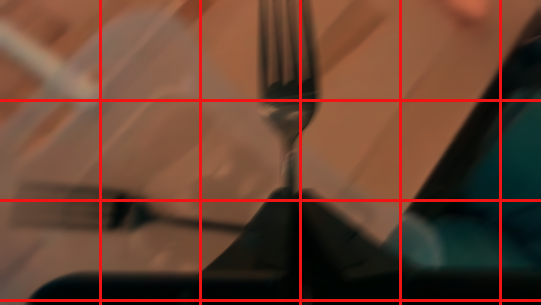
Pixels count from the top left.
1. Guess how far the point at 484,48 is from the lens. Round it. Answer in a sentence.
It's 27 centimetres away.
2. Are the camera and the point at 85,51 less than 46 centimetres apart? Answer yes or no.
yes
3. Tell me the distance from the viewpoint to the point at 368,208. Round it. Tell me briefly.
23 centimetres from the camera.
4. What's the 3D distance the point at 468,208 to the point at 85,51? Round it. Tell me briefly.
roughly 31 centimetres
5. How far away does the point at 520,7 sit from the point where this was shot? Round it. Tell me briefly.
28 centimetres, roughly.
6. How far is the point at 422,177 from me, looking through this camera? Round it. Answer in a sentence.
The depth is 24 centimetres.
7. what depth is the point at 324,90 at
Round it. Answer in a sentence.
It's roughly 24 centimetres from the lens.
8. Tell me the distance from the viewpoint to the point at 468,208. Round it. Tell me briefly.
Looks like 25 centimetres.
